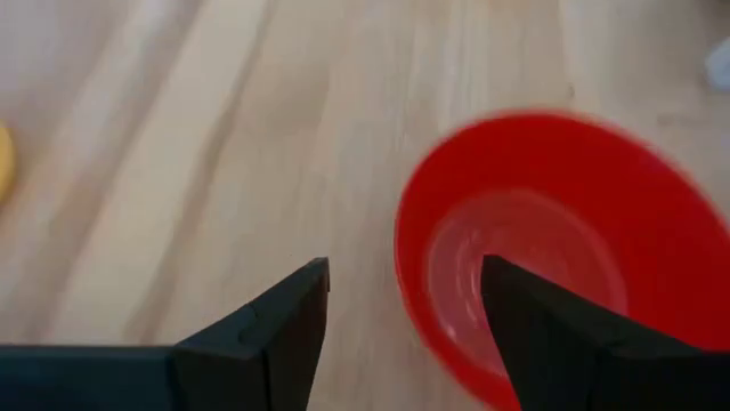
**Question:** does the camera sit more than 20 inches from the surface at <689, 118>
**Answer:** No.

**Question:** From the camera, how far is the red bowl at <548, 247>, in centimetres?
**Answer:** Looks like 17.4 centimetres.

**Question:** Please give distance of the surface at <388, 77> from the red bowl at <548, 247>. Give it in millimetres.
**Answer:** They're about 130 millimetres apart.

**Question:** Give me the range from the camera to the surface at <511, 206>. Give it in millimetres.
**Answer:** I'd estimate 181 millimetres.

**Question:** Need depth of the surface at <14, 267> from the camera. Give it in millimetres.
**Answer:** I'd estimate 168 millimetres.

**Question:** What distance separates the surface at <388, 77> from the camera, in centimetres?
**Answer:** It's roughly 22.1 centimetres from the lens.

